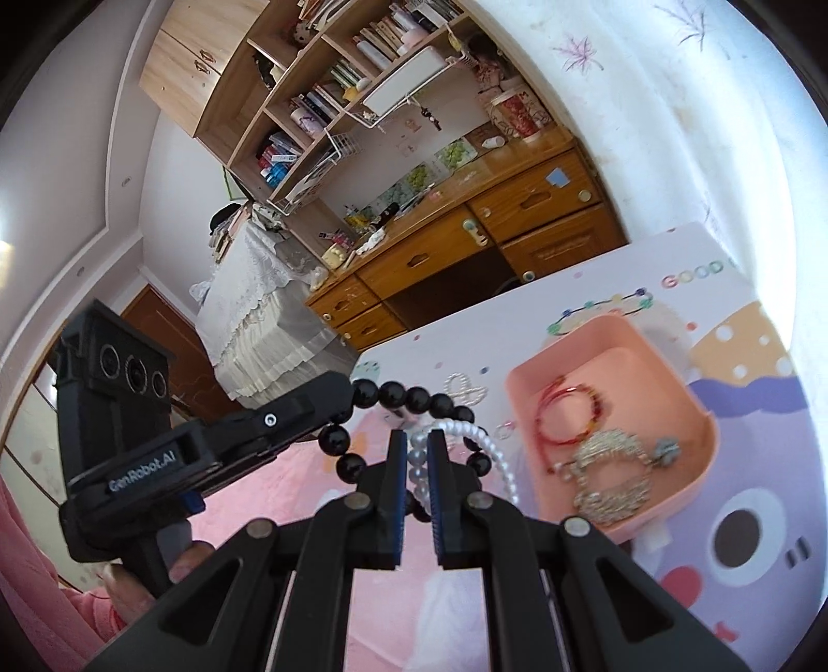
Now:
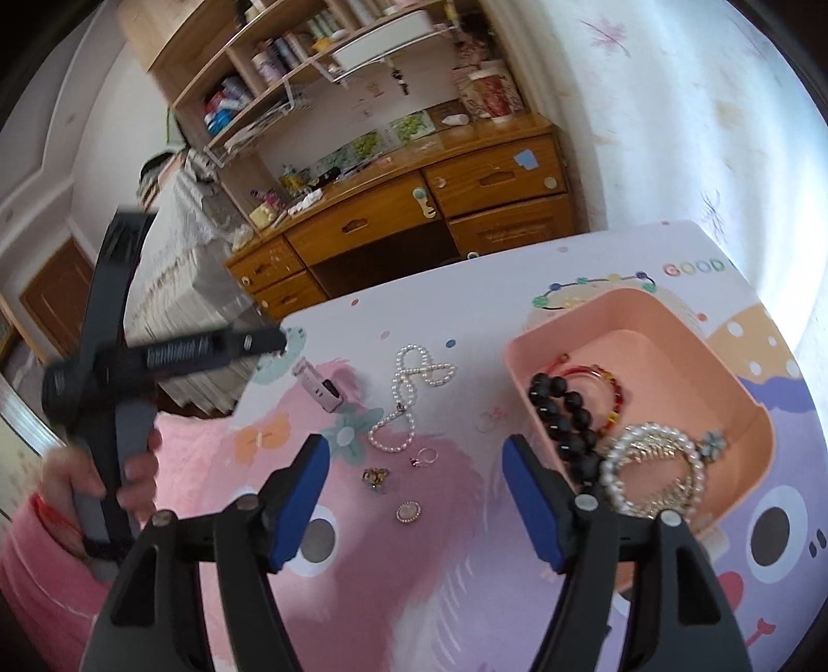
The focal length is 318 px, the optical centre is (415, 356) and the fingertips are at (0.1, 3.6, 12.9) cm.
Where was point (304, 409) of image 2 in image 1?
[377, 429]
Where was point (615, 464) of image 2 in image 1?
[578, 465]
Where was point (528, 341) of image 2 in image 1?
[525, 370]
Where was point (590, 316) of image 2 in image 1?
[575, 343]
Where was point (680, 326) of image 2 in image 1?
[645, 345]
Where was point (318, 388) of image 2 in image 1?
[386, 414]
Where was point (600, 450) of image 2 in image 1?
[575, 454]
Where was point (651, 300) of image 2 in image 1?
[624, 323]
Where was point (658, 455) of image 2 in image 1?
[616, 458]
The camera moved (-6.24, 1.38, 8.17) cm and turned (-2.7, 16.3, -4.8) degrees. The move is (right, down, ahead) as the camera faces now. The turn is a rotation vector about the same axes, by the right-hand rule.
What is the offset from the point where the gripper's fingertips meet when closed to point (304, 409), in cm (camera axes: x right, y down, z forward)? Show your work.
Match in image 1: (377, 429)
Lens distortion: too large to triangulate
Estimated depth ≈ 34.4 cm
Right of the camera ≈ -12.8 cm
Down from the camera ≈ 6.1 cm
From the fingertips = (right, down, depth) − fingertips = (-12.8, 6.1, 34.4) − (0.1, 3.6, 12.9) = (-12.9, 2.5, 21.5) cm
Would closing now pinch that exact spot? no
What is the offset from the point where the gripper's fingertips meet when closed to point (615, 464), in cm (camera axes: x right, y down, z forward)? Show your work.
Match in image 1: (578, 465)
Lens distortion: too large to triangulate
Estimated depth ≈ 15.1 cm
Right of the camera ≈ 11.7 cm
Down from the camera ≈ 6.3 cm
From the fingertips = (right, down, depth) − fingertips = (11.7, 6.3, 15.1) − (0.1, 3.6, 12.9) = (11.6, 2.7, 2.2) cm
Would closing now pinch that exact spot? no
